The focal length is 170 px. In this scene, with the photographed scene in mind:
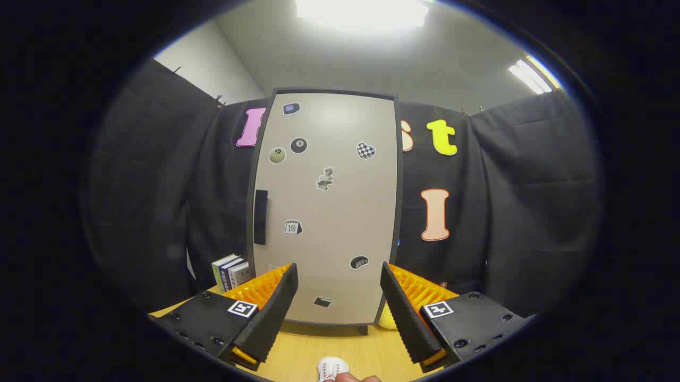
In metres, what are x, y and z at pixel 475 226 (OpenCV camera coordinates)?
(0.761, 0.189, 0.790)

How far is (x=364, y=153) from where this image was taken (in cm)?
40.1

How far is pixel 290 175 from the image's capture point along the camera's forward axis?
39.1cm

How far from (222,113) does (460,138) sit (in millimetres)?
1684

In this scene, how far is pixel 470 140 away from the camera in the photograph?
0.830 meters

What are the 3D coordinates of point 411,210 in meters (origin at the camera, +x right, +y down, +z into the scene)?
(0.347, 0.077, 0.856)

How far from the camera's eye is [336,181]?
1.300ft

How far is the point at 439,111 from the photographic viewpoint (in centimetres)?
89.8

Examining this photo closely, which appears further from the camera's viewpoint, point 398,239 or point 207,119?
point 207,119

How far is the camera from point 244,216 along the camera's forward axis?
2.755 feet

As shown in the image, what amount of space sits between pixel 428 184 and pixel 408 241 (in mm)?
366

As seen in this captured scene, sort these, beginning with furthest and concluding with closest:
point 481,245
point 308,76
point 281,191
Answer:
point 308,76 → point 481,245 → point 281,191

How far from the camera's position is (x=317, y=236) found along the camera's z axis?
15.40 inches

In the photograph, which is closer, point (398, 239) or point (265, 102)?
point (398, 239)

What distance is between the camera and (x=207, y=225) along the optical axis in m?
0.816

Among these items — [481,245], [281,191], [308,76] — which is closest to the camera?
[281,191]

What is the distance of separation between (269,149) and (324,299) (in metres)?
0.468

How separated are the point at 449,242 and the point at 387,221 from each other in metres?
0.704

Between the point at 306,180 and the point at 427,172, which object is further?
the point at 427,172

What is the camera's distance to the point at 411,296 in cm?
8.7

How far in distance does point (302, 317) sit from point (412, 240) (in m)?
0.685

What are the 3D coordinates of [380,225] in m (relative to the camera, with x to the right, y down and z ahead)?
(0.083, 0.074, 0.399)

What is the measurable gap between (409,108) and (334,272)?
109.5 cm
